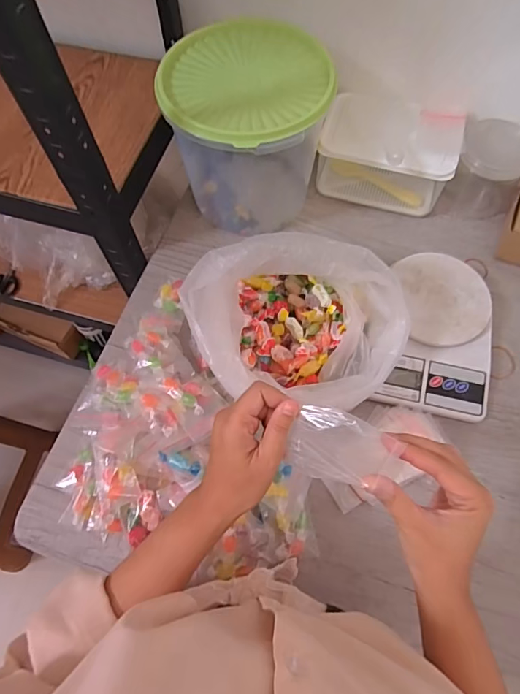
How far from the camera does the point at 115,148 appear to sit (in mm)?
588

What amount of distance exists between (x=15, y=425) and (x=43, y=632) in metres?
0.832

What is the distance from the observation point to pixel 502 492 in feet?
1.597

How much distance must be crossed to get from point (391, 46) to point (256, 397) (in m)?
0.561

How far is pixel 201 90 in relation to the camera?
50.6cm

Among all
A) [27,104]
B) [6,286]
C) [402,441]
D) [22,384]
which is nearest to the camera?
[402,441]

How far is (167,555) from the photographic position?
1.060ft

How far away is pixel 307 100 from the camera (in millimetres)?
493

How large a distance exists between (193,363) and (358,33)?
1.701 feet

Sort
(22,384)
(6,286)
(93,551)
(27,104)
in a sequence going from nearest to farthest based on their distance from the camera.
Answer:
1. (27,104)
2. (93,551)
3. (6,286)
4. (22,384)

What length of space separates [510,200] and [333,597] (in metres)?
0.588

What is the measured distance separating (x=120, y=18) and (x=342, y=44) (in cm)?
36.0

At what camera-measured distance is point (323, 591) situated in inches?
17.90

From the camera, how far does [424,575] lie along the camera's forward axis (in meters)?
0.290

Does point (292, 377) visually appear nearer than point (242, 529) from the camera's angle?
No

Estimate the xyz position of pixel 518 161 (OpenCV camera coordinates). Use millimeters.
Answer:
(366, -262, 609)

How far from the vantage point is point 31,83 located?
1.273 feet

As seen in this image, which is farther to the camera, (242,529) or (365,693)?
(242,529)

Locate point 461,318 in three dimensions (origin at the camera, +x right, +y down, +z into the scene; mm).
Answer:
(253, -35, 539)

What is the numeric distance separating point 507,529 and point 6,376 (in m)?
1.458

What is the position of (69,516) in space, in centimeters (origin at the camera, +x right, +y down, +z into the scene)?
(-20.9, 18.6, 47.3)

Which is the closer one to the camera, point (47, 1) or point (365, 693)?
point (365, 693)

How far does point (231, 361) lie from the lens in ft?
1.504
